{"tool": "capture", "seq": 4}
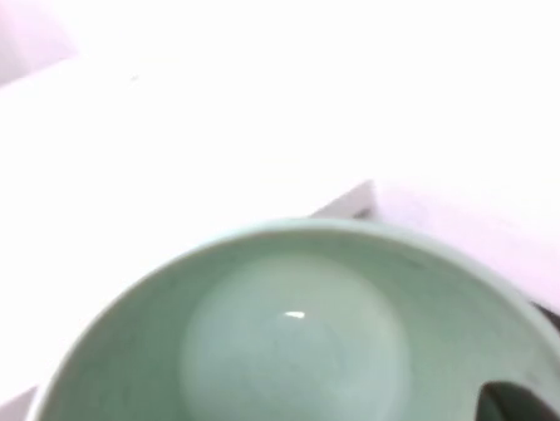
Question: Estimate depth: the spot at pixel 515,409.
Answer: It's about 10.4 cm away.

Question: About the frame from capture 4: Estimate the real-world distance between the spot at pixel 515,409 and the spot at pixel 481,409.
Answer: Somewhere around 1.0 cm.

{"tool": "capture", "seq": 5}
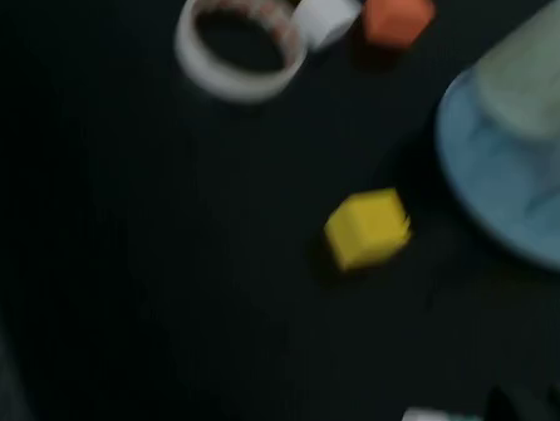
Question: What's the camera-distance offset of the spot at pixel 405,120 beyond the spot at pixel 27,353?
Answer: Just about 18.0 cm.

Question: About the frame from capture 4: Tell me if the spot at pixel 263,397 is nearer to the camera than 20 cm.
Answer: Yes.

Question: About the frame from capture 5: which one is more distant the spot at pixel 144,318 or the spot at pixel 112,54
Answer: The spot at pixel 112,54, I'd say.

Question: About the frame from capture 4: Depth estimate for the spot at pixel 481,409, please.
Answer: Close to 11.4 cm.

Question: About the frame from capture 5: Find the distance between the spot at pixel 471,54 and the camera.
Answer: The depth is 63.7 cm.

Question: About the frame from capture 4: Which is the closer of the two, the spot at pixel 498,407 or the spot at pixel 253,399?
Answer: The spot at pixel 498,407, by the look of it.

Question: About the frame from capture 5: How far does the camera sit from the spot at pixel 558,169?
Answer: About 60.5 cm from the camera.

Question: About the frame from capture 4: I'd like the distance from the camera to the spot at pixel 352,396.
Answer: About 15.6 cm.

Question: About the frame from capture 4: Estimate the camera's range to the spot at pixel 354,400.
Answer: Looks like 15.6 cm.

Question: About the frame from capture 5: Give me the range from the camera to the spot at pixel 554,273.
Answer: About 57.1 cm from the camera.

